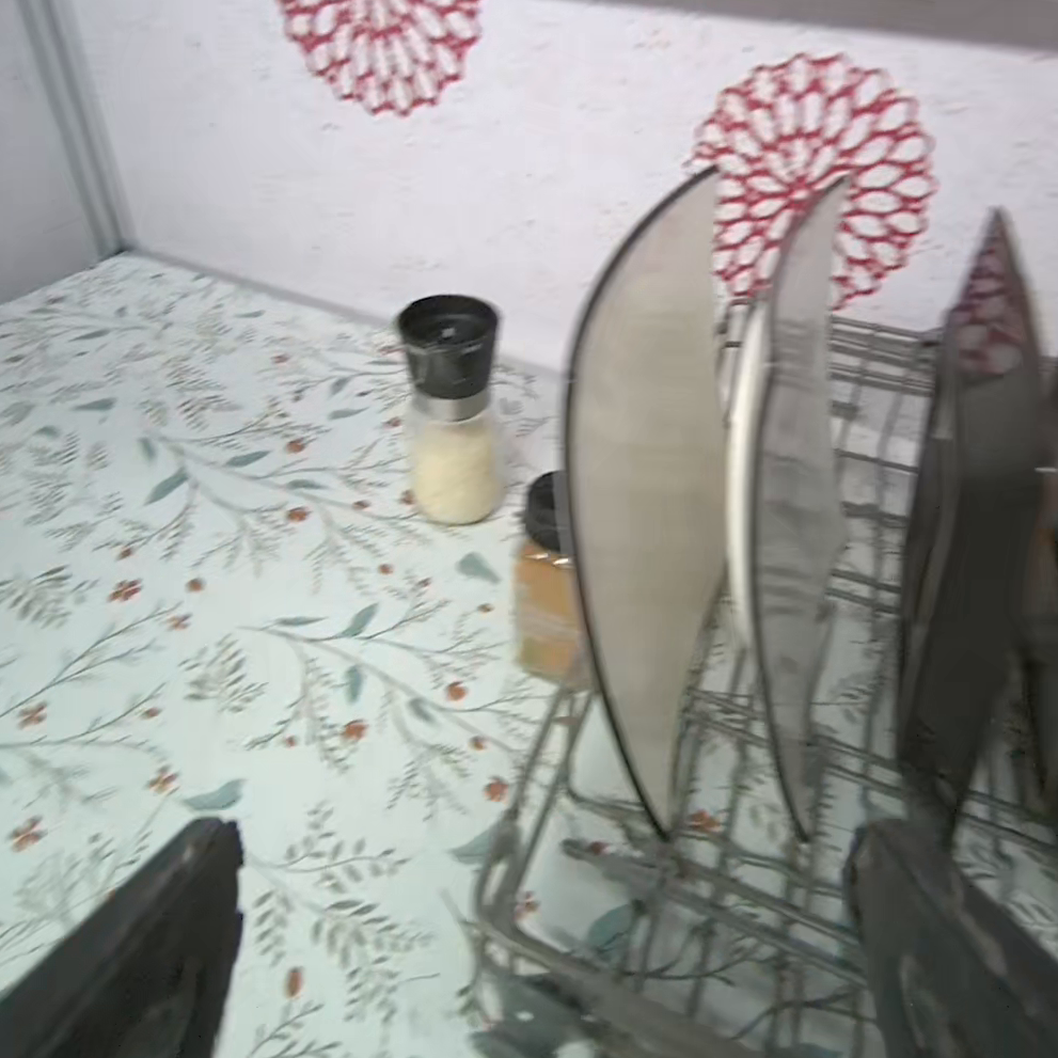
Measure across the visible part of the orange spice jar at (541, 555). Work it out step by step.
Actual size ≈ 10.3 cm
Opposite edges: (534, 480), (553, 680)
Apparent size = √((553 − 534)² + (680 − 480)²) = 201 px
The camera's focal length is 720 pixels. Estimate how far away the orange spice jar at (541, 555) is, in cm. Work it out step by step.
Distance from the camera = focal length × actual size ÷ apparent size = 720 × 10.3 ÷ 201 = 36.9 cm
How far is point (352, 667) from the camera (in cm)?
38.8
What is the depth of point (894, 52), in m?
0.450
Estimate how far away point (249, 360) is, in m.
0.629
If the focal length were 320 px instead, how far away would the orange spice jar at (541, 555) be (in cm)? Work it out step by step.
Distance from the camera = focal length × actual size ÷ apparent size = 320 × 10.3 ÷ 201 = 16.4 cm
